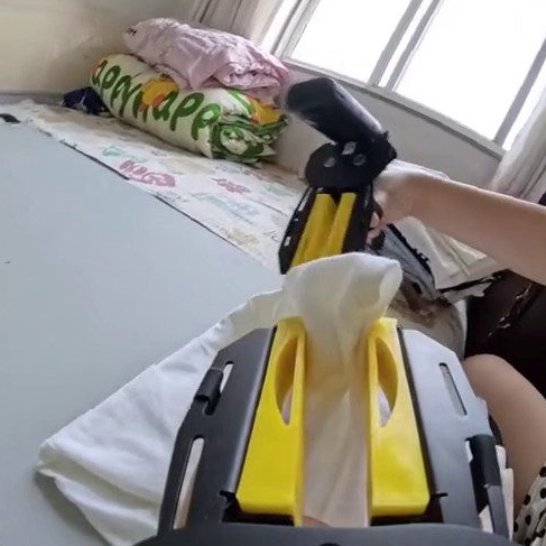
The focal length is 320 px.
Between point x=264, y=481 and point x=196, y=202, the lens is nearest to point x=264, y=481.
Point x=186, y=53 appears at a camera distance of 136.0 centimeters.
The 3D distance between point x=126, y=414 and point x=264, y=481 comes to 21.0 centimeters.
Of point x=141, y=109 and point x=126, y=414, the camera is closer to point x=126, y=414.
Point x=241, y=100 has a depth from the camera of 150.0 centimeters.
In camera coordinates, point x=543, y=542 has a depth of 28.3 centimeters.
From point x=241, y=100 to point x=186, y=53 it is 37.7 centimeters.
